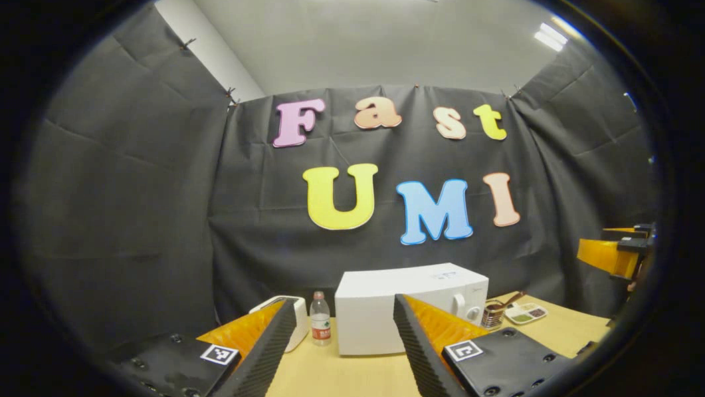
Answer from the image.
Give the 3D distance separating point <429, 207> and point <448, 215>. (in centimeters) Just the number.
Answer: 10.4
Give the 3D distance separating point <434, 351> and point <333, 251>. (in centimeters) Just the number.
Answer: 84.5
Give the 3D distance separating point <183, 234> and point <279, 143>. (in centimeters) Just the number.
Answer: 72.2
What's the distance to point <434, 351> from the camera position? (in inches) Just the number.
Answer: 2.5
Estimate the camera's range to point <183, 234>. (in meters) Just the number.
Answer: 0.668
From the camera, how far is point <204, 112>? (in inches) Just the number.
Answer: 34.4
